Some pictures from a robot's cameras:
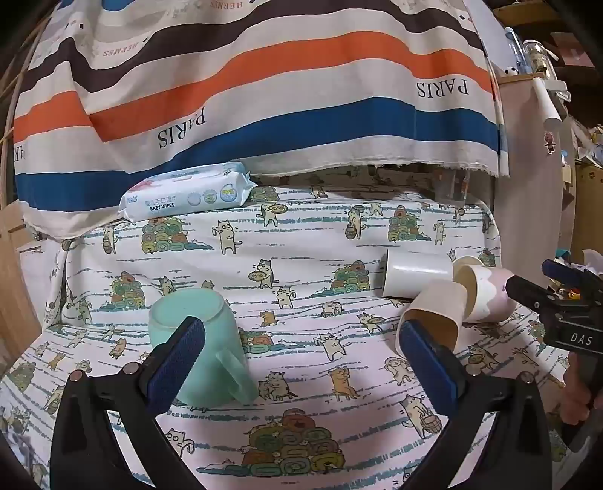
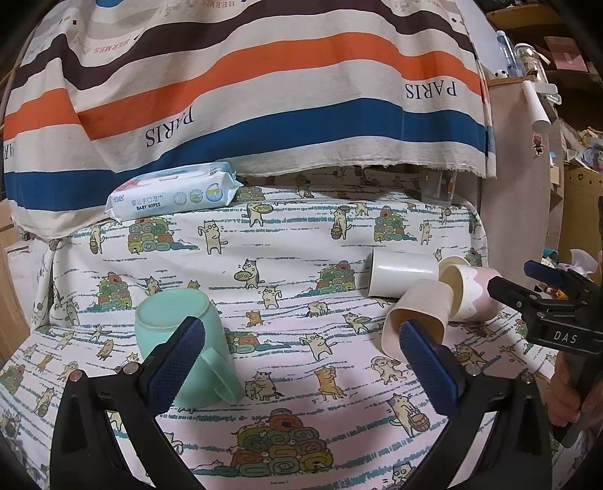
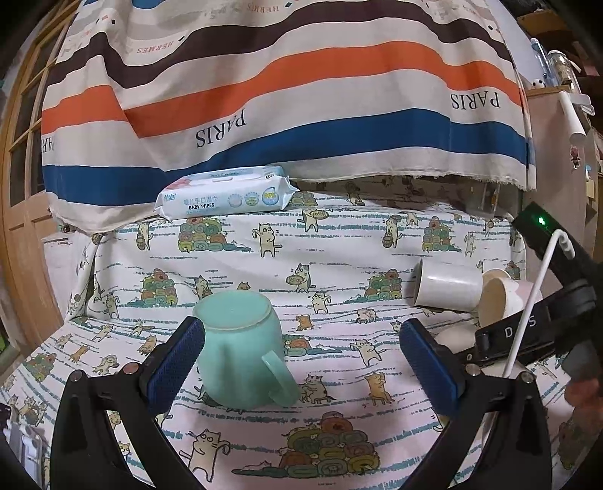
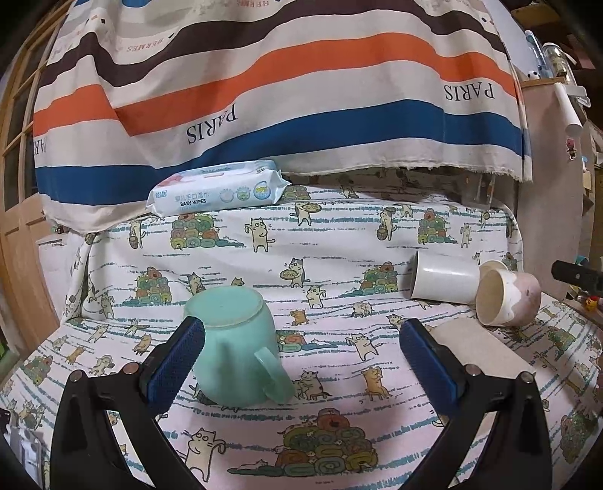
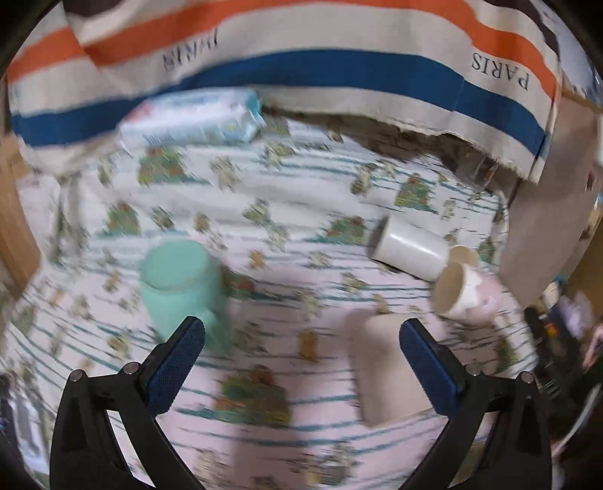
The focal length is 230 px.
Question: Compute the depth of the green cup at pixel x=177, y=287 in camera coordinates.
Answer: 17.2 centimeters

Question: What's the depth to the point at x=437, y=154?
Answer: 42.0 centimeters

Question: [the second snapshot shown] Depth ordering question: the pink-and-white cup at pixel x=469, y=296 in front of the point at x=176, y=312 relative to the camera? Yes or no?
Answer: no

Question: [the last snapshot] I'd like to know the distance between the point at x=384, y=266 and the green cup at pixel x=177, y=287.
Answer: 30.8 centimeters

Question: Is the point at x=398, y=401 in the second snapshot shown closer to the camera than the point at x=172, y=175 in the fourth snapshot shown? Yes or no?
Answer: yes

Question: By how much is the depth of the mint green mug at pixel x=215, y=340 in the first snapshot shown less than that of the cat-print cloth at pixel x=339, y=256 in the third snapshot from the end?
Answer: 18.9 centimeters

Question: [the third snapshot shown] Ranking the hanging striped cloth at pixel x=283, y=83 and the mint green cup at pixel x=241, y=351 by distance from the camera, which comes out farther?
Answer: the hanging striped cloth

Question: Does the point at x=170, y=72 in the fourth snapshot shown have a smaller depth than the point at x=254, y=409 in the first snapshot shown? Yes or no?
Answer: no

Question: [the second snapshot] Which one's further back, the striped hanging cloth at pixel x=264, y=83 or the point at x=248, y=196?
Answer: the point at x=248, y=196

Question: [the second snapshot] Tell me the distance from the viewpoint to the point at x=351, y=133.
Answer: 32.2 centimeters

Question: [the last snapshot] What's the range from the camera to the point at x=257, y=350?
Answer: 22.8 centimeters

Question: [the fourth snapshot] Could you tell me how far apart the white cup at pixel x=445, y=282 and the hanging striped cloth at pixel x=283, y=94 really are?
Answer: 39.9 centimeters

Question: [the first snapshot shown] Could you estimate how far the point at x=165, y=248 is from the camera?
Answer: 30.2 centimeters

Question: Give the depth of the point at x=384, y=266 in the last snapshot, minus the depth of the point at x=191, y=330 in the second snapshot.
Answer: 26.8 centimeters

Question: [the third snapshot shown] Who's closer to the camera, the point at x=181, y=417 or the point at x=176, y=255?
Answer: the point at x=181, y=417

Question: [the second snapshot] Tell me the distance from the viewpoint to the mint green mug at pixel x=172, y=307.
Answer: 17.5 centimeters

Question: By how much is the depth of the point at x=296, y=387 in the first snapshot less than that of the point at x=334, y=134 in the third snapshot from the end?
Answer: 15.2 centimeters

